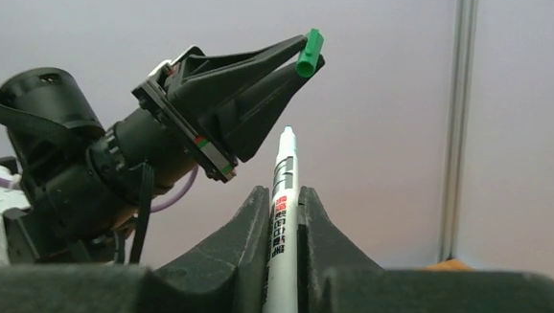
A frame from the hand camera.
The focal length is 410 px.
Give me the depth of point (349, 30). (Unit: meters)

0.772

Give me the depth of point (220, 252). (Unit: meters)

0.089

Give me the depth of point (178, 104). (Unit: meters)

0.235

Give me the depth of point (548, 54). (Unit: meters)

0.690

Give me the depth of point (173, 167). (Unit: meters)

0.273

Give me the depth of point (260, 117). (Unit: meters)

0.246

